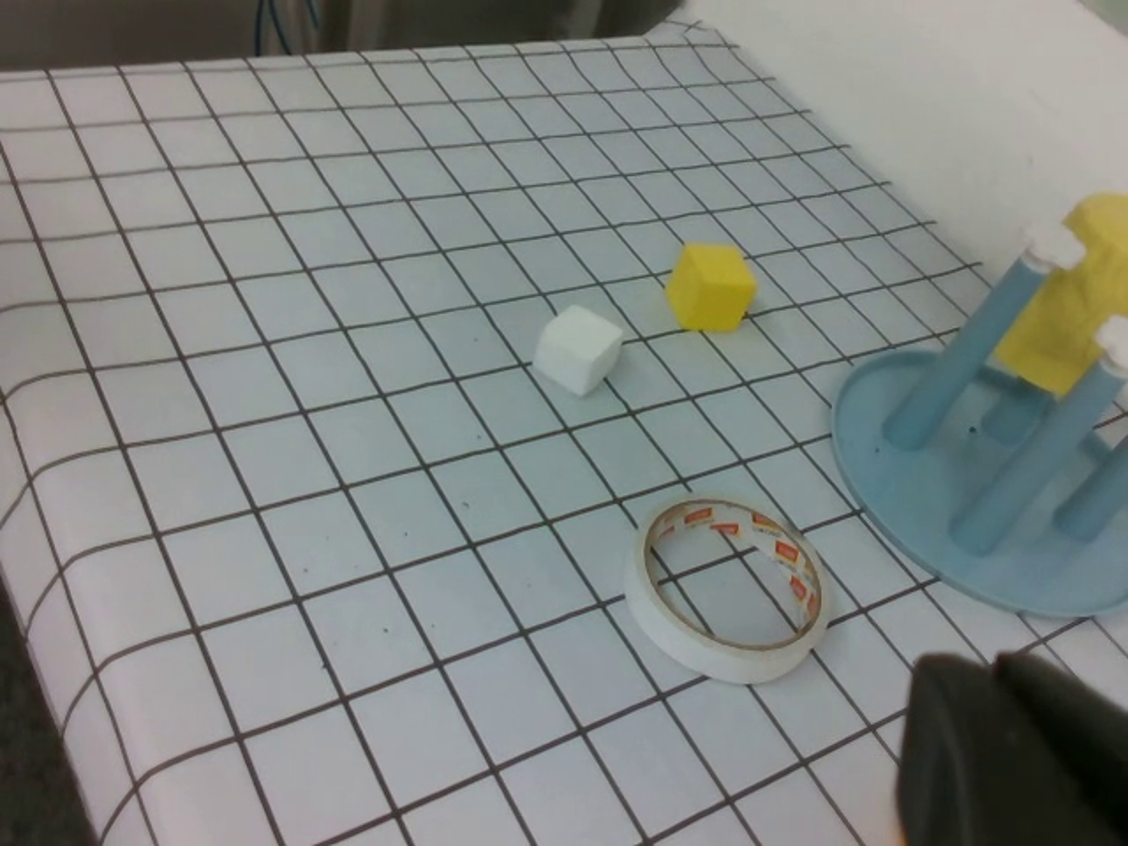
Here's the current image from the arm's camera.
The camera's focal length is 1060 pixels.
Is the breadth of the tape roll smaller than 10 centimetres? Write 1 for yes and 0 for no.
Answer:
1
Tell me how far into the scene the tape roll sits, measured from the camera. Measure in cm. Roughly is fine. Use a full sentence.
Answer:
The range from the camera to the tape roll is 43 centimetres.
